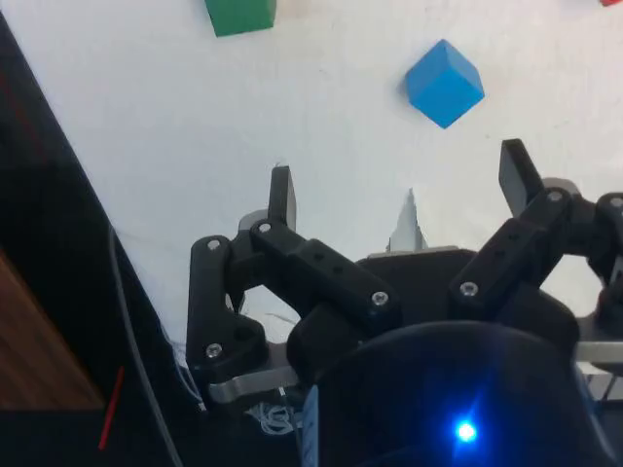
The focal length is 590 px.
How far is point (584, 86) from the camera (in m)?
0.580
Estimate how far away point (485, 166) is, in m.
0.655
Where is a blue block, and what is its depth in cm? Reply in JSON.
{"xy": [443, 84], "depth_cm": 52.4}
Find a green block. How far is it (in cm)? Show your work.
Pixel: (241, 16)
Endpoints: (210, 18), (274, 18)
Span in the image = 274 − 210 = 64 px
True span ≈ 5.3 cm
Depth = focal length × true span ÷ span in the image = 590 × 5.3 ÷ 64 = 48.9 cm
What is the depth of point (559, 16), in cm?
53.1
